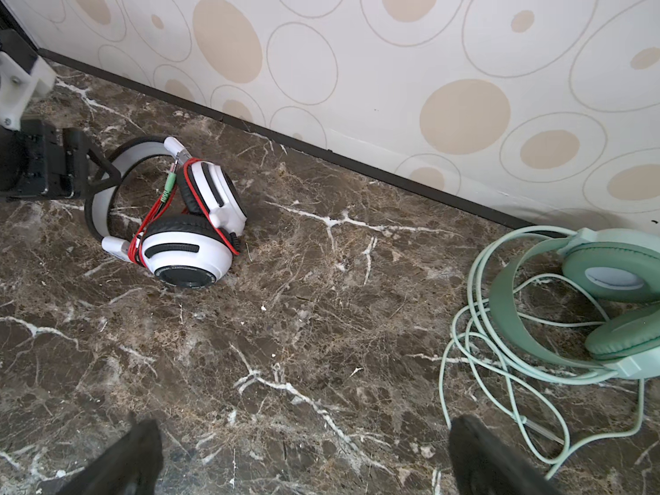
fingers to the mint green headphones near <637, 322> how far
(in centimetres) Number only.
42.3
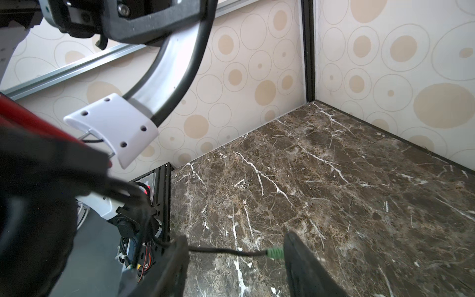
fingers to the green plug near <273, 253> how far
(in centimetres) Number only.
32.9
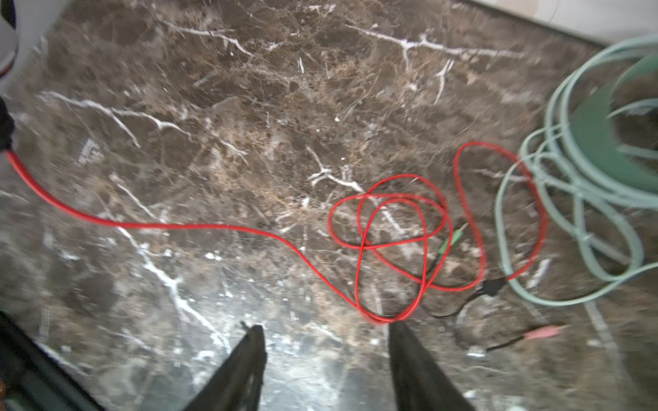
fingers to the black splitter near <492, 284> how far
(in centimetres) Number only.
24.8
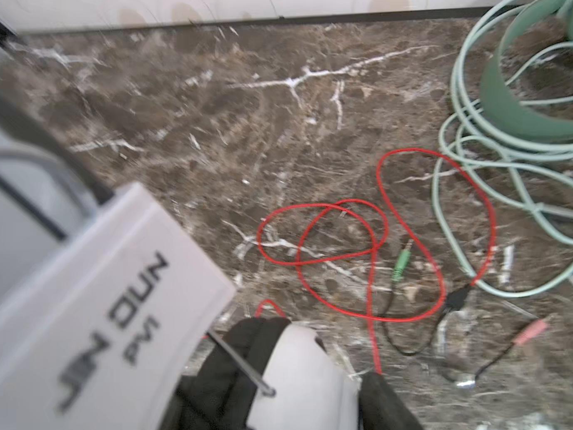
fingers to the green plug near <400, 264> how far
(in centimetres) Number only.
24.8
